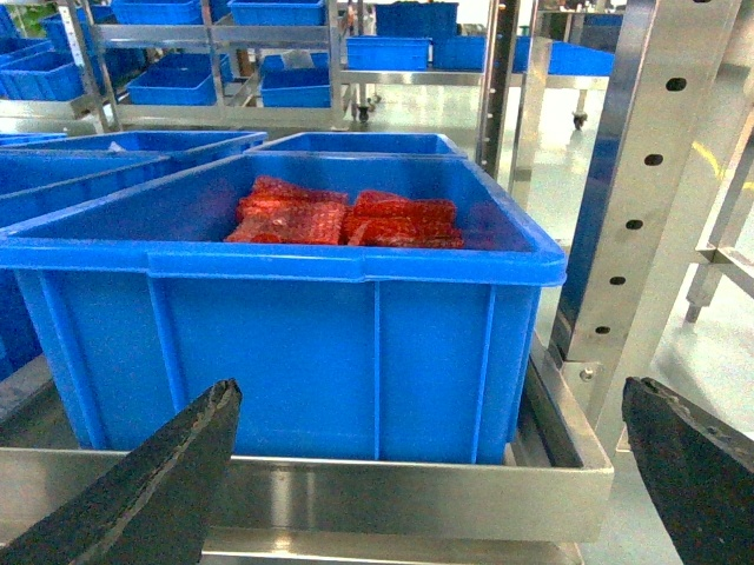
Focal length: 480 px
> How much left-right adjustment before the fingers are lined up with the large blue bin located at (362,352)? Answer in centimetres. Leave out the unit. Count left as positive.
+2.5
> How far forward is the large blue bin located at (362,352), measured from the fingertips along where the gripper points? Answer in centimetres. Leave out the unit.
15.9
